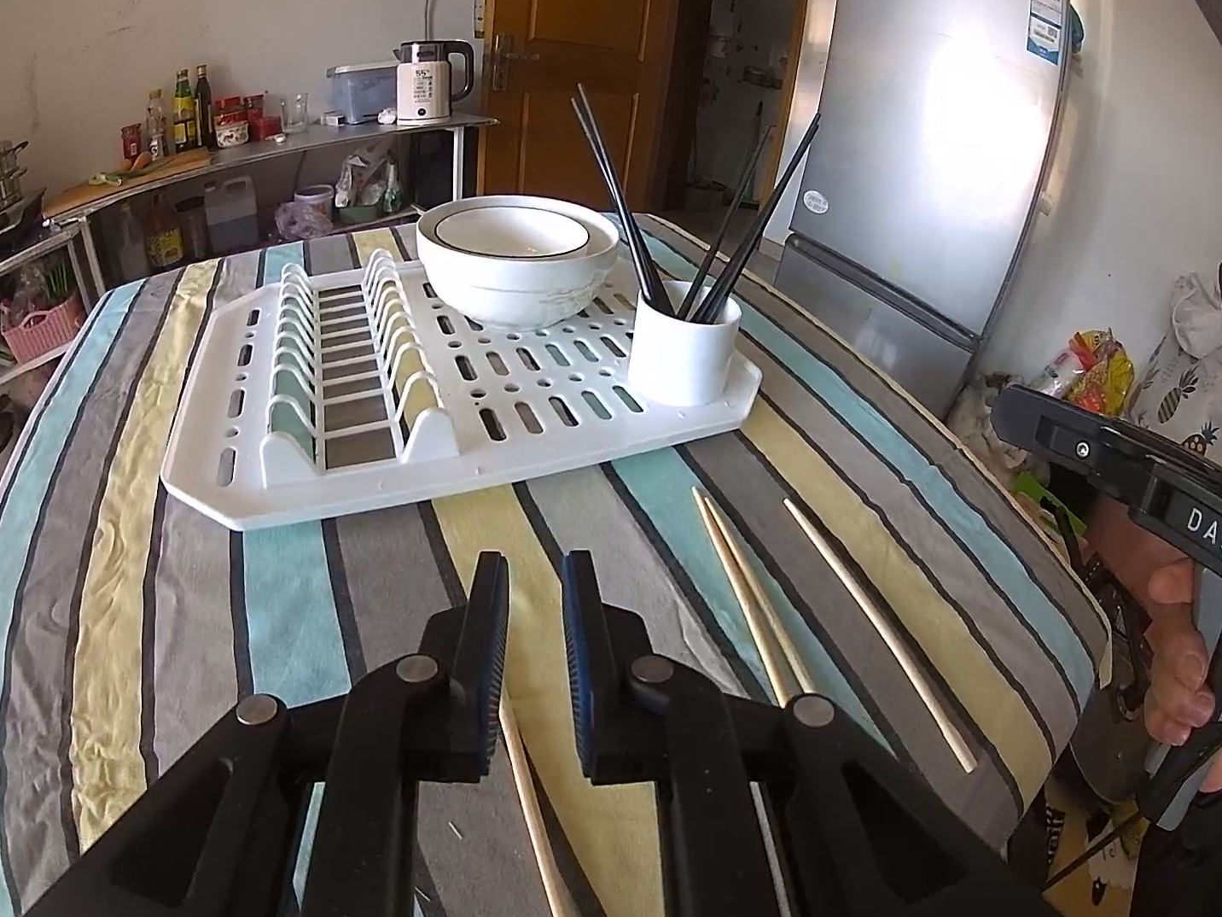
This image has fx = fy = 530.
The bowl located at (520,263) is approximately 5 in in width.
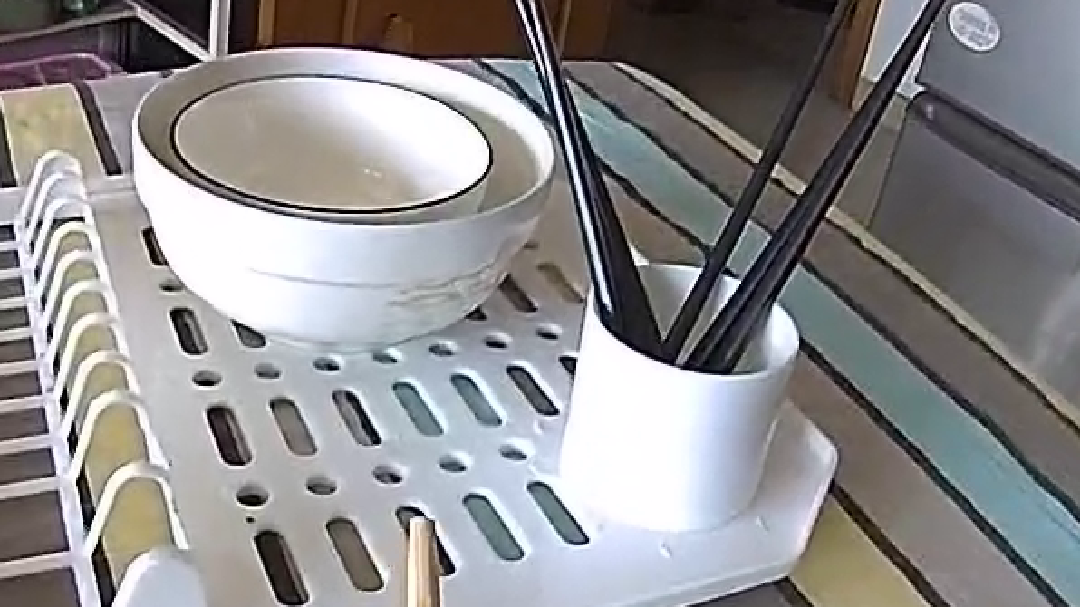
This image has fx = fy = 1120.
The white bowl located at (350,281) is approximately 5 in in width.
